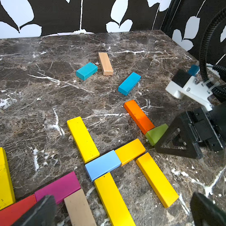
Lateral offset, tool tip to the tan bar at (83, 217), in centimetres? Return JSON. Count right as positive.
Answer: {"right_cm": -5.4}
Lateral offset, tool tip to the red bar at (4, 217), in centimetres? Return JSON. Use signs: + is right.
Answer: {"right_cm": -15.1}
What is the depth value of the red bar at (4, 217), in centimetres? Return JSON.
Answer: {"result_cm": 18.2}
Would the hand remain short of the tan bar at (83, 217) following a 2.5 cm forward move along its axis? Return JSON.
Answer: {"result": true}
